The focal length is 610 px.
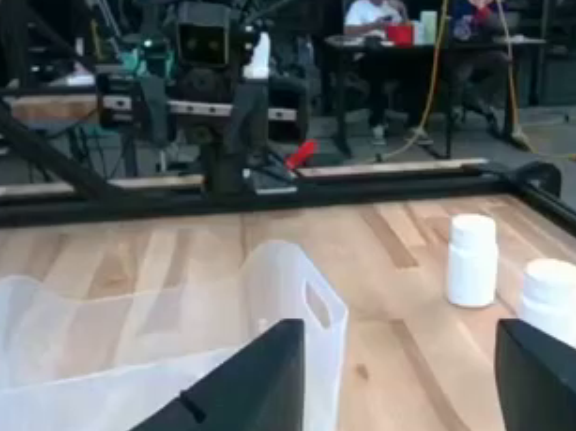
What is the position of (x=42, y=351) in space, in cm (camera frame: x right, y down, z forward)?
(-18.1, 10.2, 46.9)

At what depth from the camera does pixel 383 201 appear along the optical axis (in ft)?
2.582

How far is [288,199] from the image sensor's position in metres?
0.770

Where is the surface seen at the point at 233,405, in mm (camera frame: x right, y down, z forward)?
(-6, 22, 71)

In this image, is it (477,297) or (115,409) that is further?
(477,297)

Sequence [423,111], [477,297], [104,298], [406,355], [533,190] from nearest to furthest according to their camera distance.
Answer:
1. [406,355]
2. [477,297]
3. [104,298]
4. [533,190]
5. [423,111]

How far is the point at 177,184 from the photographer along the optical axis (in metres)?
0.818

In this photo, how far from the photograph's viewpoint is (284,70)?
58.8cm

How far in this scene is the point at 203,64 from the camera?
0.557m

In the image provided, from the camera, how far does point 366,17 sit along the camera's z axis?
4.068 metres

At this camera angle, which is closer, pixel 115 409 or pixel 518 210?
pixel 115 409

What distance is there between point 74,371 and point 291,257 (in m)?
0.177

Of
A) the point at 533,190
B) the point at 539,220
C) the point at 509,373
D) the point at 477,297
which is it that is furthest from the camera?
the point at 533,190

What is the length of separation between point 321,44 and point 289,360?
4.454 metres

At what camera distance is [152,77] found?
550 mm

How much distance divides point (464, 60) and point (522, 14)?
58.5 centimetres

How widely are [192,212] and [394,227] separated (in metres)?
0.247

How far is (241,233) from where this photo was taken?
2.285ft

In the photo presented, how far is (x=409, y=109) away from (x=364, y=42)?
861 mm

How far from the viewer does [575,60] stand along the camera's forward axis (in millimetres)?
4743

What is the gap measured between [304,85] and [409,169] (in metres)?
0.341

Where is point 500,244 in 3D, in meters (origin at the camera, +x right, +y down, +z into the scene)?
(0.227, 0.031, 0.629)

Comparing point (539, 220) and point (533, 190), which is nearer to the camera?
point (539, 220)
